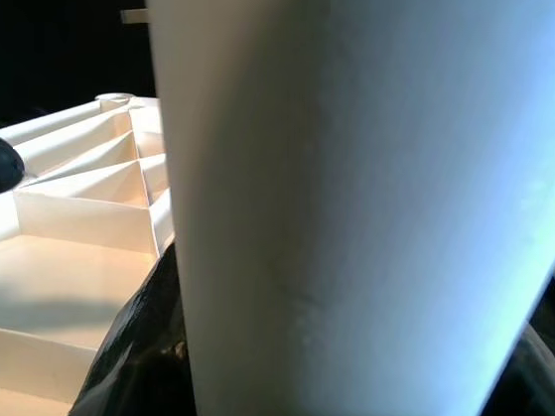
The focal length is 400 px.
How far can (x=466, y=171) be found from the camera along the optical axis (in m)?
0.05

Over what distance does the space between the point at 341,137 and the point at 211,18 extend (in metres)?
0.02

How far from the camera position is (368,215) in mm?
49

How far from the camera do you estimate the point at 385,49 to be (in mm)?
41

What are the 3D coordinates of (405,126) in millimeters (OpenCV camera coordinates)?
(14, -9, 44)

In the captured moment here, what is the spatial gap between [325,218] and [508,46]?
2.7 cm

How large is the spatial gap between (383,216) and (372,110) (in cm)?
1.3

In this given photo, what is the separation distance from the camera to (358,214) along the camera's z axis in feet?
0.16

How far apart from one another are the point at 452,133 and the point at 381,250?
0.02 metres

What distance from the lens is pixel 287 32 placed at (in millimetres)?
41

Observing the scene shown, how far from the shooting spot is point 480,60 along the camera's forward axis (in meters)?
0.04

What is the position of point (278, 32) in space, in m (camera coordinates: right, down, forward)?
(0.000, -0.019, 0.042)

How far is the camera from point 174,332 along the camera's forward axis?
61 millimetres

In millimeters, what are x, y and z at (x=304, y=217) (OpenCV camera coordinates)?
(3, 1, 50)

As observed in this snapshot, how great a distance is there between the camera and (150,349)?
0.06 m

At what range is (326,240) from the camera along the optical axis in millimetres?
50

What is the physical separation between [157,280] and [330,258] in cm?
3.3

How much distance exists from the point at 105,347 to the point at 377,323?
0.04 m
